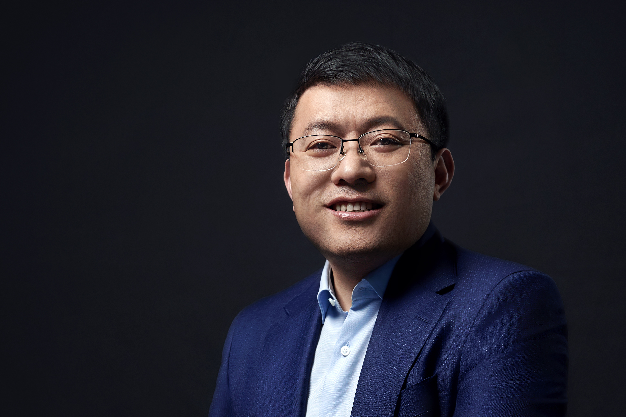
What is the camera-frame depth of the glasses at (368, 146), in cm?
186.0
